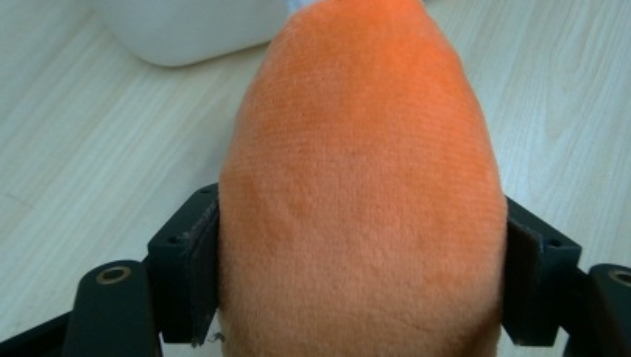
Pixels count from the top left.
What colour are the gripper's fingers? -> The gripper's fingers are black.
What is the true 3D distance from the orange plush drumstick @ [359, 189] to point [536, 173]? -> 7.1 inches
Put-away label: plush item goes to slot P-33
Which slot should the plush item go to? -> The plush item should go to slot P-33.
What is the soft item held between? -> Jaws
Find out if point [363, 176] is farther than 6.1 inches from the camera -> No
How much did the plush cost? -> Can't tell from the photo.
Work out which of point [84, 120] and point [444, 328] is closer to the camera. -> Point [444, 328]
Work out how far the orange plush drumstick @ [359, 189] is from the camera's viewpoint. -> 2.7 inches
